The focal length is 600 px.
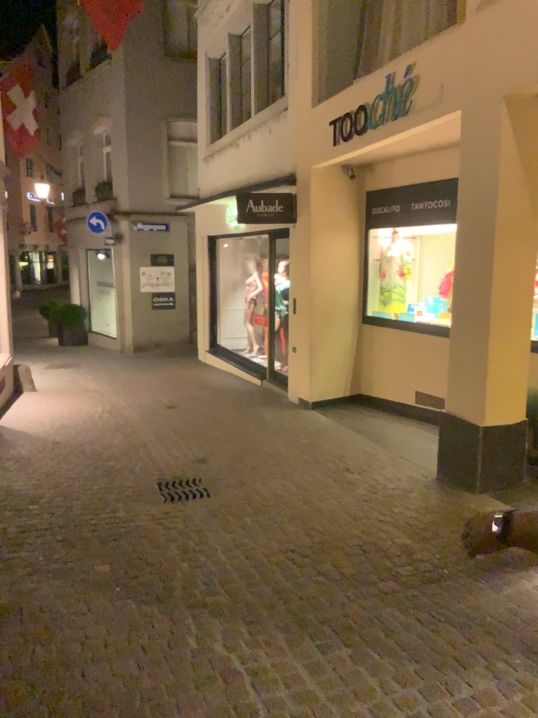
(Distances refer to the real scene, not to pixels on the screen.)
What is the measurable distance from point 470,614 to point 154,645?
1439 millimetres

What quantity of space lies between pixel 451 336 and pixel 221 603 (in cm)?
260

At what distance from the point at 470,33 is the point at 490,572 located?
137 inches

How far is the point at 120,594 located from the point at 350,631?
114cm

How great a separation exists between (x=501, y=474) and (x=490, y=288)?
4.39ft

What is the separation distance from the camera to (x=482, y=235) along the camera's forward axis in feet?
13.5

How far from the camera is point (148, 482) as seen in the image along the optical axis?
4734 mm

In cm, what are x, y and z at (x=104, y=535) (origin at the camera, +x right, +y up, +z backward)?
(-101, -114, -372)

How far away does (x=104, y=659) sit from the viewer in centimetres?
248

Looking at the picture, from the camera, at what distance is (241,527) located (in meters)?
3.85

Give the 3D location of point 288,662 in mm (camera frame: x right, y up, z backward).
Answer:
(86, -1283, -2486)

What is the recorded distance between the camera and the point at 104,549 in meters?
3.52

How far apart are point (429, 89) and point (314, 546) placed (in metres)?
3.39

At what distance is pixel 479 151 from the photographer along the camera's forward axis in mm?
4090

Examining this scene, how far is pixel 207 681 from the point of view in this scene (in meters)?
2.36

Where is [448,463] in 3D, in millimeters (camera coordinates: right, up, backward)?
(1357, -839, -4523)

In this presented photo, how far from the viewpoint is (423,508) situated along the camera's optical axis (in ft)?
13.4

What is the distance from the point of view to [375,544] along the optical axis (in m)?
3.54
